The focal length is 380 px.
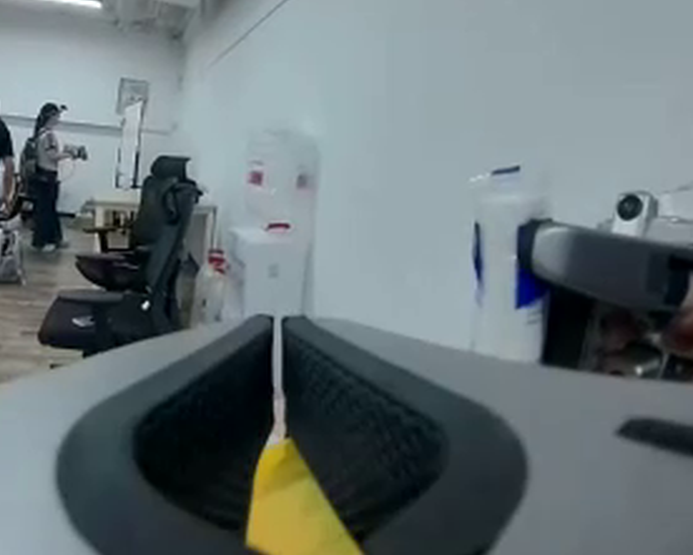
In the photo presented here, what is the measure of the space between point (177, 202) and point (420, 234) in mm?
1023

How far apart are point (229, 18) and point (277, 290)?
2483 mm

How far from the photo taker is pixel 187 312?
2615mm

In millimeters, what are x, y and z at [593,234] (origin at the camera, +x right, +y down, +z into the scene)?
(107, -12, 159)

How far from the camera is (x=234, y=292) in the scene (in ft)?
5.661

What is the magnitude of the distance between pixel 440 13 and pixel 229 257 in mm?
1376

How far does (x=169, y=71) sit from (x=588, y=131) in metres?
5.075

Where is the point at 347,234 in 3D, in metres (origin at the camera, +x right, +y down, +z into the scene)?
(0.007, -0.164, 1.517)

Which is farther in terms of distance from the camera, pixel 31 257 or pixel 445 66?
pixel 31 257

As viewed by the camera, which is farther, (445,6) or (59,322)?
(59,322)

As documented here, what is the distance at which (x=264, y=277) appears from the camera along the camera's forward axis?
1.647 m

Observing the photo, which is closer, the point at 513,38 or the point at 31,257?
the point at 513,38

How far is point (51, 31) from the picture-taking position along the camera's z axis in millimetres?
3276

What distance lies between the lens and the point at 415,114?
1145 millimetres

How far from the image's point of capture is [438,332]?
118.1 centimetres

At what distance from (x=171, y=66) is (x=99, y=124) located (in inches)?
51.20

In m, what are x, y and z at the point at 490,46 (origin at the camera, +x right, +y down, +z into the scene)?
(0.415, -0.577, 0.878)

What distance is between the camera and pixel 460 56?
3.153 feet

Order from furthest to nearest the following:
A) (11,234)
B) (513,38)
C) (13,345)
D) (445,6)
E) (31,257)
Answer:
(31,257) > (11,234) > (13,345) > (445,6) > (513,38)

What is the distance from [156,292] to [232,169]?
4.772 feet

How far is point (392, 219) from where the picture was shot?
1299 millimetres

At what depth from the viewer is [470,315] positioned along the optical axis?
3.550ft

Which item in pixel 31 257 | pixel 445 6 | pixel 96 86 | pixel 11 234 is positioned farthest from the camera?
pixel 96 86
